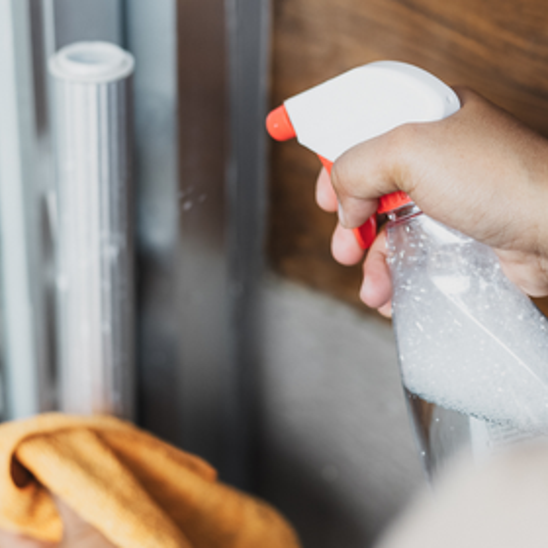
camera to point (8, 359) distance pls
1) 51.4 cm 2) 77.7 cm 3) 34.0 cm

2) 77.7 cm

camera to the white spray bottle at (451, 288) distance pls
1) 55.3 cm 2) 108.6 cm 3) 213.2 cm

1) 55.3 cm

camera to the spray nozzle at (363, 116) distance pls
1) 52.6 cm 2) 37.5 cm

1) 52.6 cm

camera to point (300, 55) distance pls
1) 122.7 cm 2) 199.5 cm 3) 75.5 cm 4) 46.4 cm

3) 75.5 cm

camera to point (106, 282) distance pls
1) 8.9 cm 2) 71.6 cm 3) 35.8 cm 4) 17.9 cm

2) 71.6 cm

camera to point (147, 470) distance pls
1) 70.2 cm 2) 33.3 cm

1) 70.2 cm

